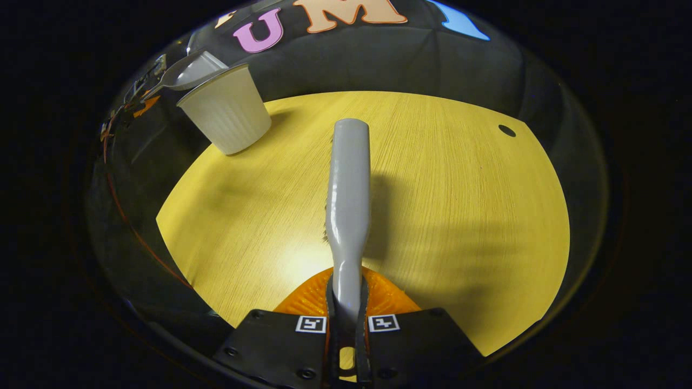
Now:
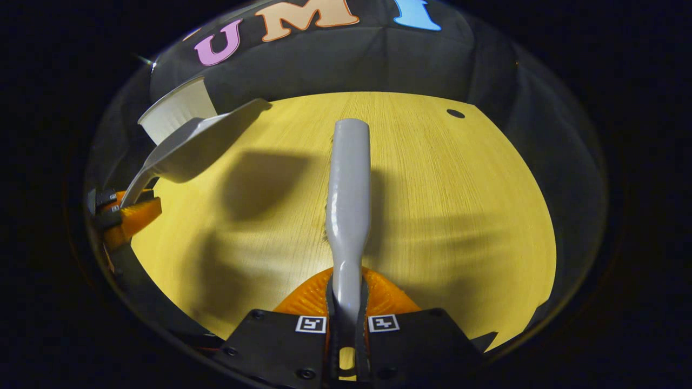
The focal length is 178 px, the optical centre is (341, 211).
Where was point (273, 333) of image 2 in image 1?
on the gripper
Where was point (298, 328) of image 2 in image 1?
on the gripper
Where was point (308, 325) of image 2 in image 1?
on the gripper
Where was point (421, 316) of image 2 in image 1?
on the gripper
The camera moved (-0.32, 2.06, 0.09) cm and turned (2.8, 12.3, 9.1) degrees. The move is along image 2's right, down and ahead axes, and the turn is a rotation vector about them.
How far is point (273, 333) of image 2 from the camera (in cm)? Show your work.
Match in image 1: it moves with the camera, so can't triangulate
Depth by eye ≈ 5.4 cm
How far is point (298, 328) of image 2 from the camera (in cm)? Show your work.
Match in image 1: it moves with the camera, so can't triangulate
Depth by eye ≈ 5.9 cm
